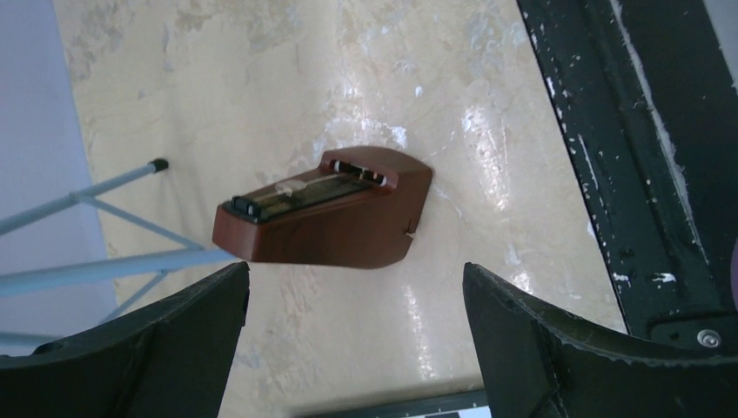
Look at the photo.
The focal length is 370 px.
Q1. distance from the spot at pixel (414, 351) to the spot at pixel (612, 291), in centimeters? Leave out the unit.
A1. 19.2

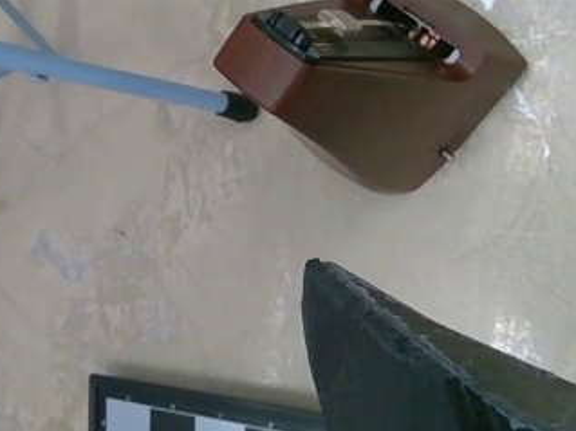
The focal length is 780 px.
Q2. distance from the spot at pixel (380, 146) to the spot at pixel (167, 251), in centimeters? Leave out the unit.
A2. 21.0

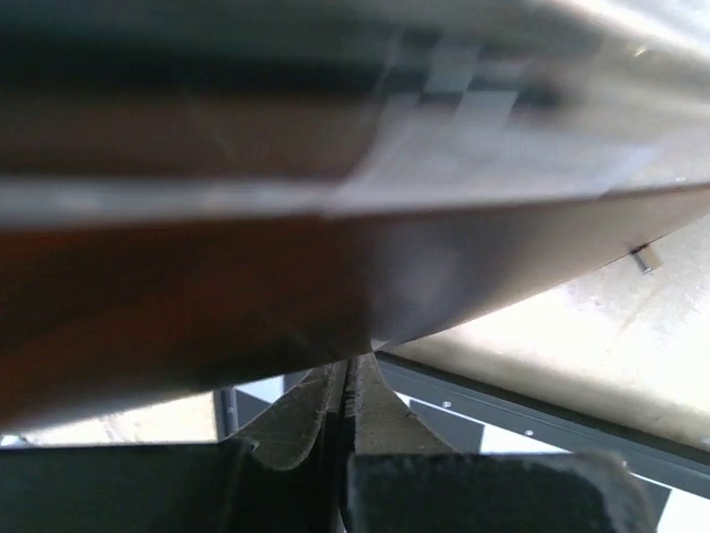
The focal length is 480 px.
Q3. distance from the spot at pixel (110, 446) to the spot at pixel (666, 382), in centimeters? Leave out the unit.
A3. 20.3

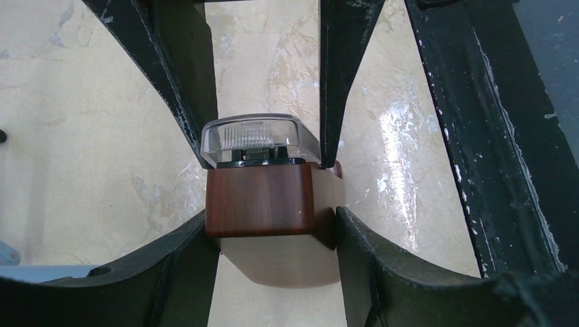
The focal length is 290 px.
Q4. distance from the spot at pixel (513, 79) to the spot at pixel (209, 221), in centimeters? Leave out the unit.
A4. 35.5

